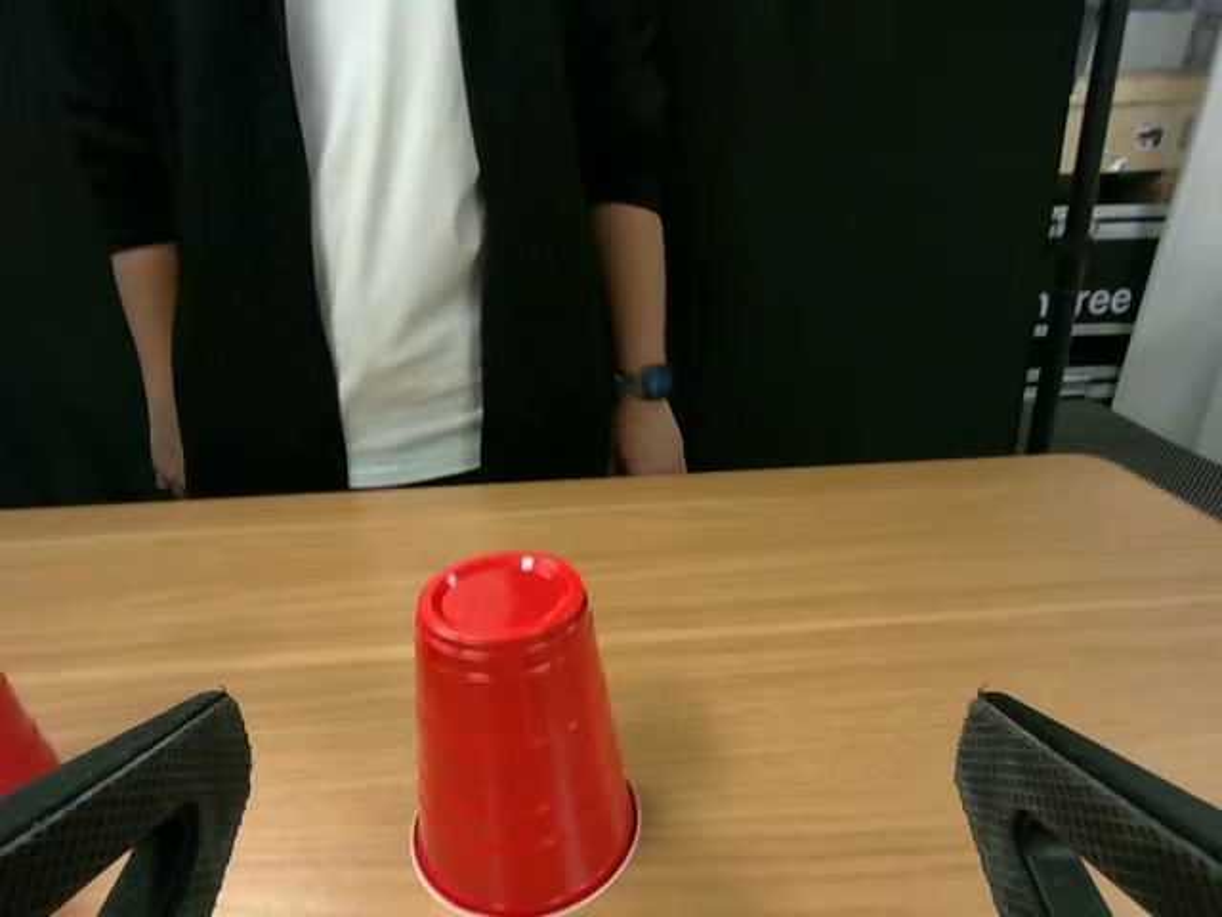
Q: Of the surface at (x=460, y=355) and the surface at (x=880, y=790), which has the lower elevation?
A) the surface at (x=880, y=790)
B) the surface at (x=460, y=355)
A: A
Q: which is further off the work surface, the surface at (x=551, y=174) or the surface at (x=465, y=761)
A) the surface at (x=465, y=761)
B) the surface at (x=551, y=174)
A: B
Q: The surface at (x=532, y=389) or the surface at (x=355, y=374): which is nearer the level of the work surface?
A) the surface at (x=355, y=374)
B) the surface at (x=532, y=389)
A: B
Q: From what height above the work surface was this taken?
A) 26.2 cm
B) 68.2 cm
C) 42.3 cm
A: A
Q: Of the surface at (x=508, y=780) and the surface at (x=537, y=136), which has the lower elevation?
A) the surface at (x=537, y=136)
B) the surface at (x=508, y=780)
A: B
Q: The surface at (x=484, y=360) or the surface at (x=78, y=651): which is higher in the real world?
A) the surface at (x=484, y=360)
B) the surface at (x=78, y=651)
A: A
